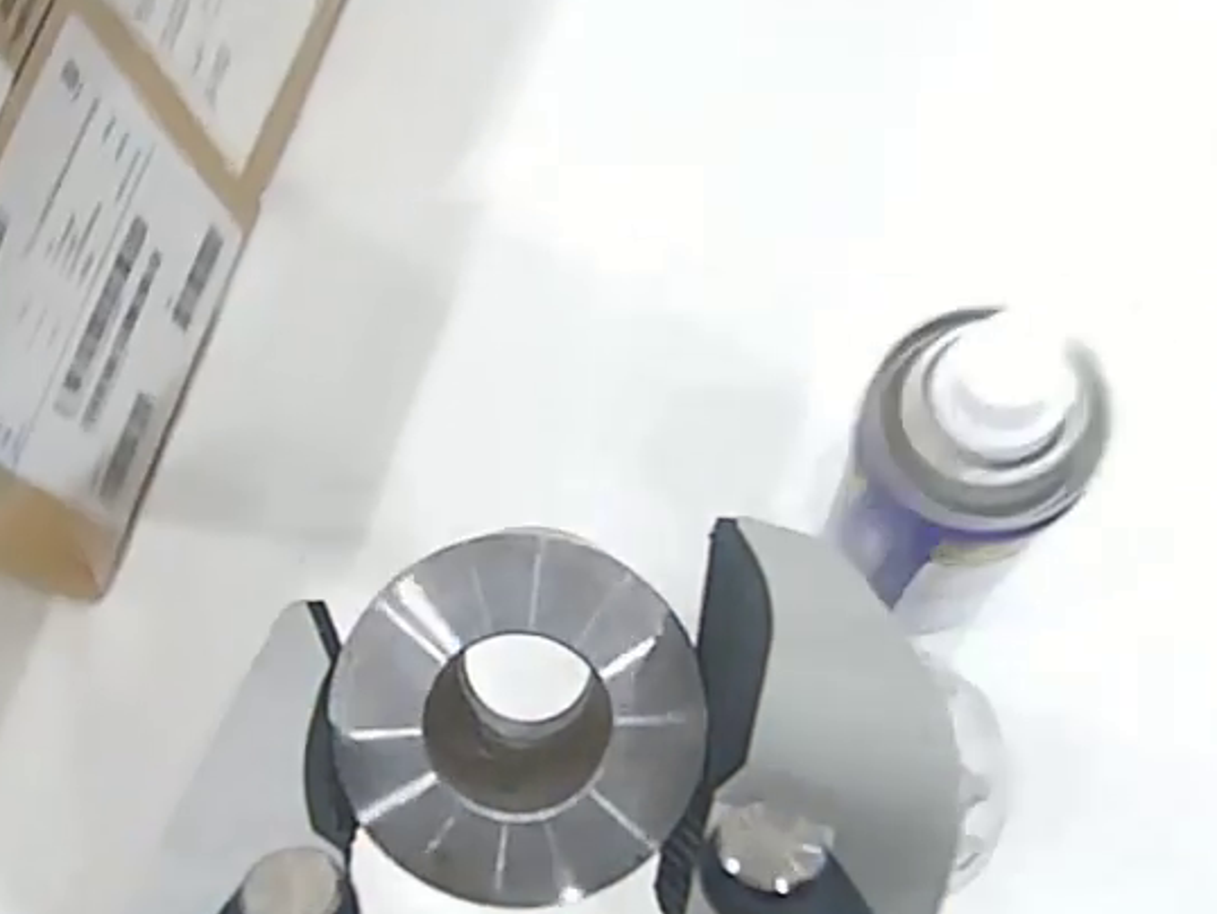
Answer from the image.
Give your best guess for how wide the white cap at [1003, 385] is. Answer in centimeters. 2.4
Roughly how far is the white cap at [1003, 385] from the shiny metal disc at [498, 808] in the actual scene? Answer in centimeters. 12.7
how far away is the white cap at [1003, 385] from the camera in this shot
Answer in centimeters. 18.5
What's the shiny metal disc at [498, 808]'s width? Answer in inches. 1.5
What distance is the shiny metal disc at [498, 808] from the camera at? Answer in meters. 0.108
